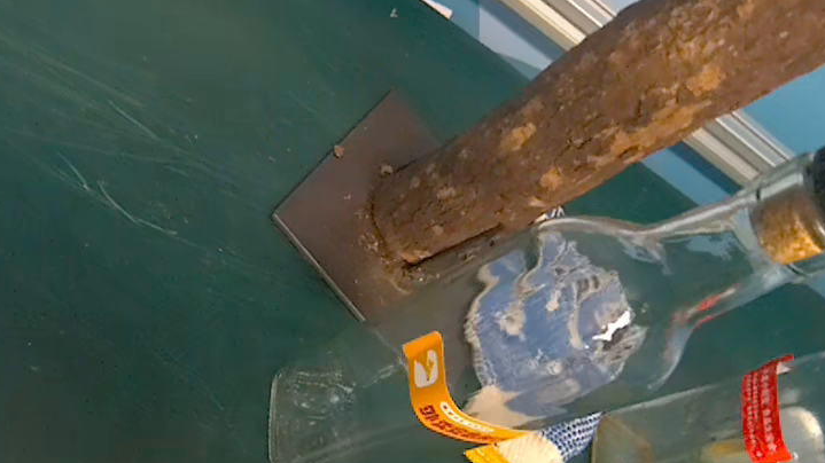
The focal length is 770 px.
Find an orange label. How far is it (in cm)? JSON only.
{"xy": [438, 412], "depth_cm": 28.0}
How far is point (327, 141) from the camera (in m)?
0.46
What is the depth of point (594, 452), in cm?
49.1
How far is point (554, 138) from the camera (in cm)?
34.0
